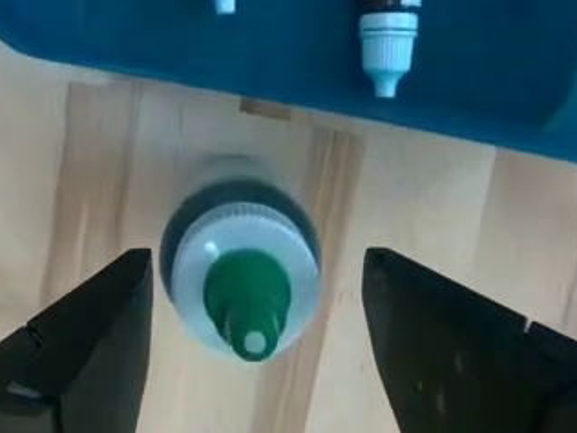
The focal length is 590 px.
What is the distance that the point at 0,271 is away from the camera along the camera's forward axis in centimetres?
19.4

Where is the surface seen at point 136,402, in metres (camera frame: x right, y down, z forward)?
(-0.024, 0.029, 0.091)

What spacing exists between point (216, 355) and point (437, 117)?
11.0cm

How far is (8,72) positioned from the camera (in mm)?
183

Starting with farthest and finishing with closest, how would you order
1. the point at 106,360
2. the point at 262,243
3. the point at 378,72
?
the point at 378,72 > the point at 262,243 > the point at 106,360

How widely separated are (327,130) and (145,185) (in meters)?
0.064

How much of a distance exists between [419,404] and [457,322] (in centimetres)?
1.7

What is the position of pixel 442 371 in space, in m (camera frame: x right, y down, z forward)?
(0.020, 0.020, 0.083)

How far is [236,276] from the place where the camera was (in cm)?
10.2

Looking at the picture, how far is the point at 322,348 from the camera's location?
213mm

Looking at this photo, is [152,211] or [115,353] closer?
[115,353]

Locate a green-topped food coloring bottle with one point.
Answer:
[241,265]

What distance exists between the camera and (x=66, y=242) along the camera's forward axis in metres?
0.195

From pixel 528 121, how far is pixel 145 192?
0.427 feet

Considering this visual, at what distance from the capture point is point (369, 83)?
197mm

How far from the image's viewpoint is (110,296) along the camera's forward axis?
0.082m

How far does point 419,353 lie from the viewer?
89 mm

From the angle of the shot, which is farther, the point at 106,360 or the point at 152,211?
the point at 152,211
